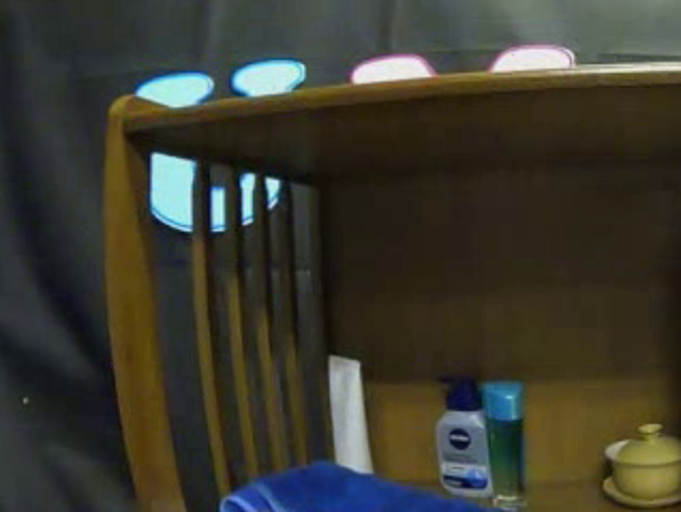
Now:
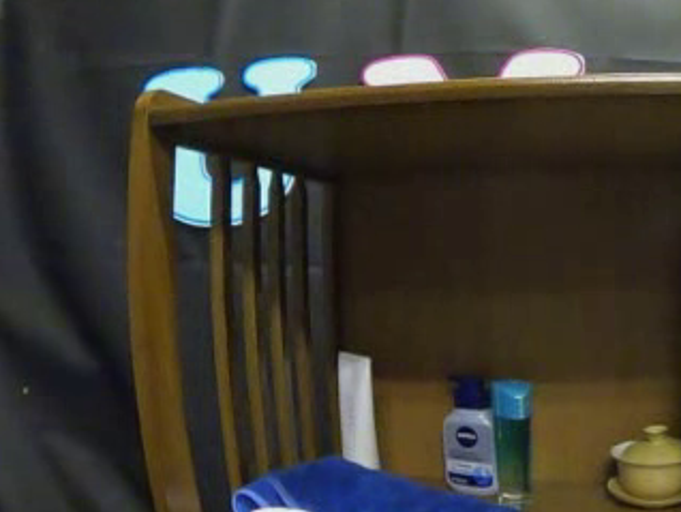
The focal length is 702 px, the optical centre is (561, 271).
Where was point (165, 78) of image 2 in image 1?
[154, 84]
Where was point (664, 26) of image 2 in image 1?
[655, 19]
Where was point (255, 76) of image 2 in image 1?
[245, 80]
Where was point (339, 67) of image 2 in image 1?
[328, 69]
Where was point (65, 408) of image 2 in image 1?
[64, 416]
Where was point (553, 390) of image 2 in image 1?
[545, 391]
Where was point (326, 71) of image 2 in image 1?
[315, 73]
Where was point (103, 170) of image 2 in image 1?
[91, 178]
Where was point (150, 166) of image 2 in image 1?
[126, 172]
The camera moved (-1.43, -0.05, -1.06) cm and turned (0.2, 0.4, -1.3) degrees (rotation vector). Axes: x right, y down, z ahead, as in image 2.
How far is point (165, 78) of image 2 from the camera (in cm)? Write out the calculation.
Match in image 1: (154, 84)
Lens distortion: too large to triangulate
Estimated depth ~ 104.6 cm
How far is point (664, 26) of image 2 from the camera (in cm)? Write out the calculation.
Match in image 1: (655, 19)
Lens distortion: too large to triangulate
Estimated depth ~ 105.7 cm
